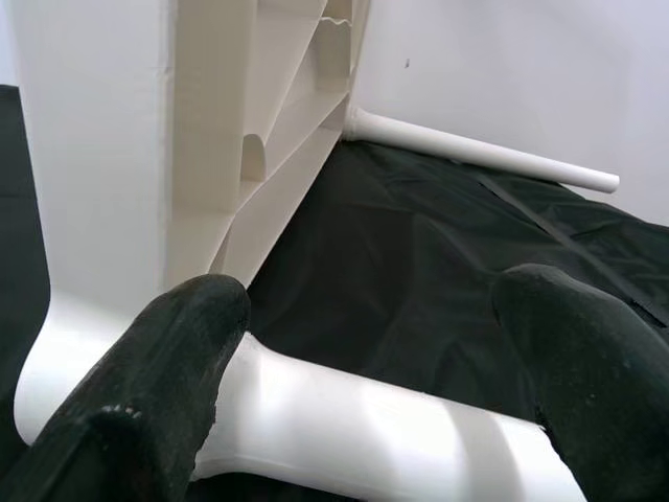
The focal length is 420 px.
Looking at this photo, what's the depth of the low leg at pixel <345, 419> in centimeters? 12.5 cm
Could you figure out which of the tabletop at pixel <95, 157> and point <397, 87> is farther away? Point <397, 87>
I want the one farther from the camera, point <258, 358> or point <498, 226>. Point <498, 226>
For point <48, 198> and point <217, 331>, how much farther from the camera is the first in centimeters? 2.4 cm
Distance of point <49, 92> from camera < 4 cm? Nope
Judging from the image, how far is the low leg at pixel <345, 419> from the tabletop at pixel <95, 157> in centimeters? 9.7 cm
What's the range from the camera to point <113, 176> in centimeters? 10.0 cm
